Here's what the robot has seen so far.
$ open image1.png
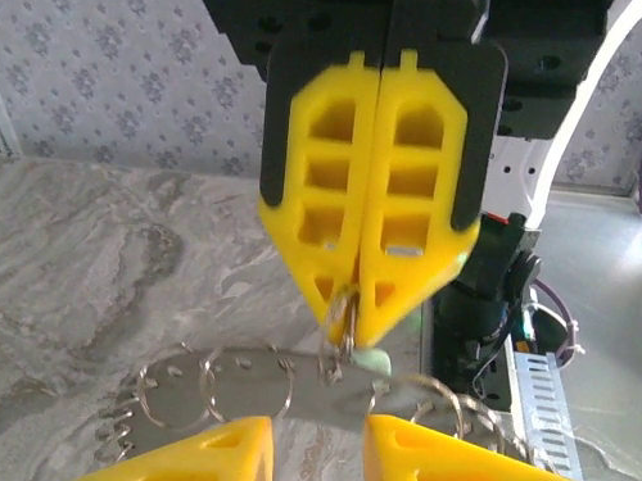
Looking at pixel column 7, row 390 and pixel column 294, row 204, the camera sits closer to pixel column 294, row 204.
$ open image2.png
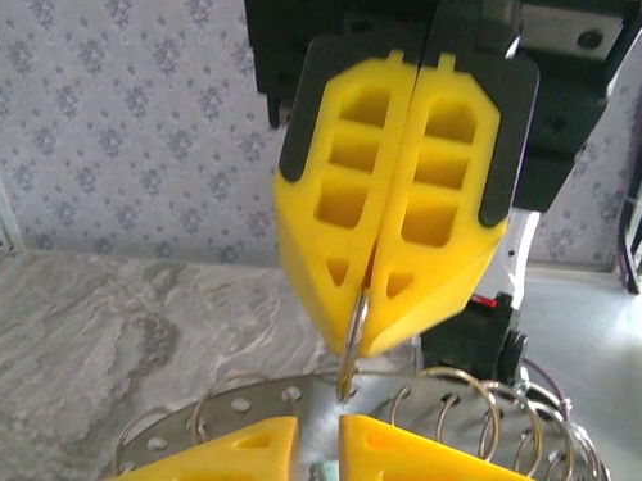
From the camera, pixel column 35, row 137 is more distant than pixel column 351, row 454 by 0.733 m.
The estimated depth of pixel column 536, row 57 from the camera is 0.140 m.
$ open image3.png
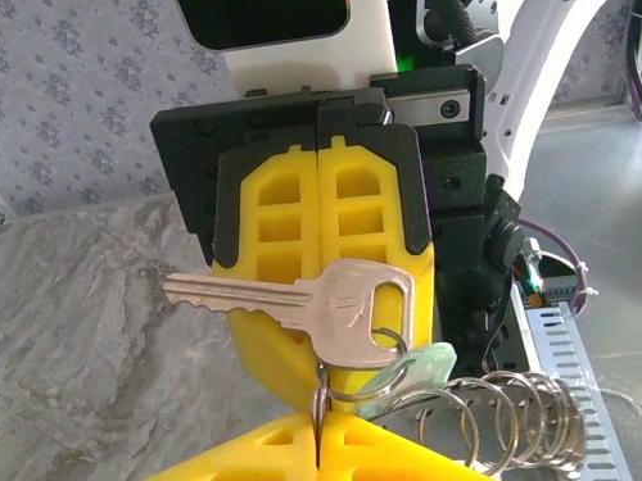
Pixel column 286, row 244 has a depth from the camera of 0.117 m.
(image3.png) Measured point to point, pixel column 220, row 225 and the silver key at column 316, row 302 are 0.034 m apart.
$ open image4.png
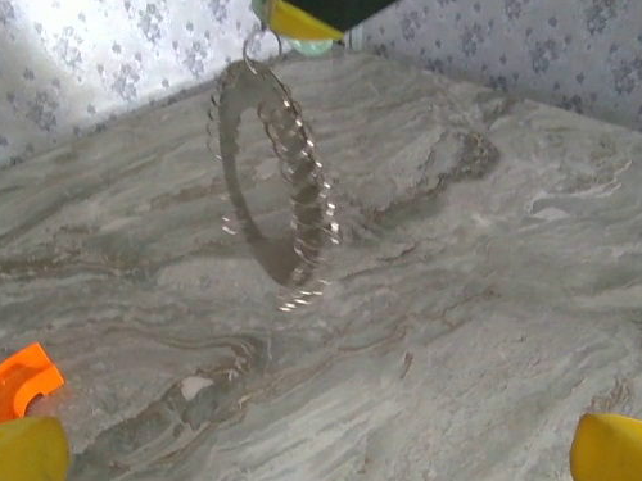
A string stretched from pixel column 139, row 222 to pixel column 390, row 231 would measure 0.245 m.
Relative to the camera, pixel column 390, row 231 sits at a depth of 0.472 m.
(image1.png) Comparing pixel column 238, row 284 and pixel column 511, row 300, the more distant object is pixel column 238, row 284.
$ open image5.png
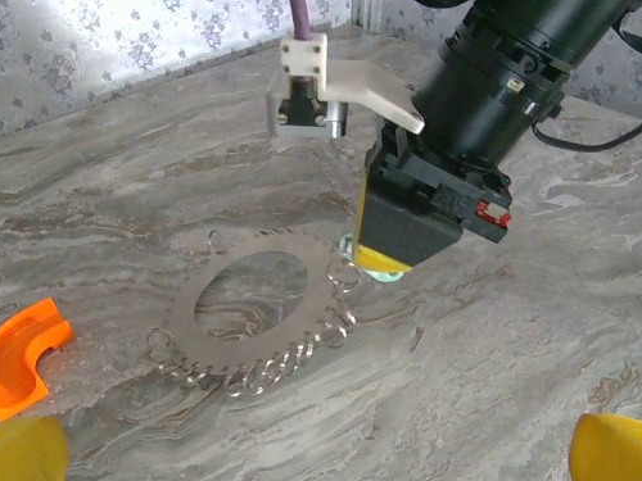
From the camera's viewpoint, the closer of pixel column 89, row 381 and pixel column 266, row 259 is pixel column 89, row 381.
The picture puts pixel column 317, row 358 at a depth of 0.342 m.
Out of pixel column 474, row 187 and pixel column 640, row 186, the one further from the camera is pixel column 640, row 186.
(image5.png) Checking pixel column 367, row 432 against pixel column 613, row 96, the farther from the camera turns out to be pixel column 613, row 96.
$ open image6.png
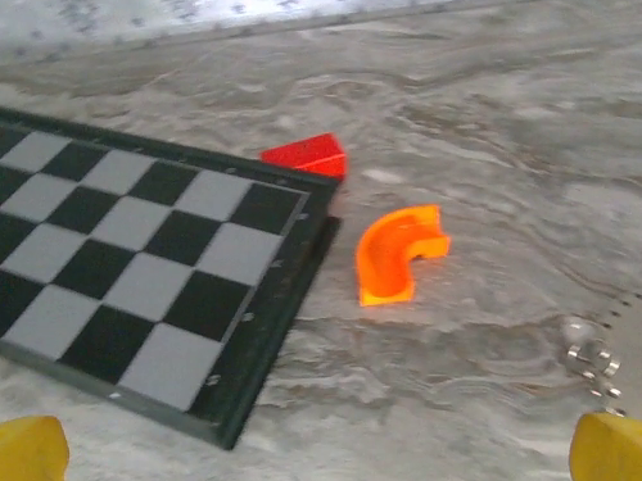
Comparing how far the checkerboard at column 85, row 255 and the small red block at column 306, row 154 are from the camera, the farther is the small red block.
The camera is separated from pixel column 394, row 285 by 0.321 m.
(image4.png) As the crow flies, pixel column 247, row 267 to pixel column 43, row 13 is 0.412 m.
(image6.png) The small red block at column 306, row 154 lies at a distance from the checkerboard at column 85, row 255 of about 0.170 m.
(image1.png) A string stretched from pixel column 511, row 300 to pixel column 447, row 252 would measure 0.354 m.
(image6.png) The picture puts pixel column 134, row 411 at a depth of 0.275 m.
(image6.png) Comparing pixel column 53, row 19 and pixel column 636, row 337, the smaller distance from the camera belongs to pixel column 636, row 337.
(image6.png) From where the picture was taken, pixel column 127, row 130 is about 0.465 m away.
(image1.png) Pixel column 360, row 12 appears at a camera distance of 0.117 m.
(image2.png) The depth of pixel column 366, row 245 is 0.106 m.
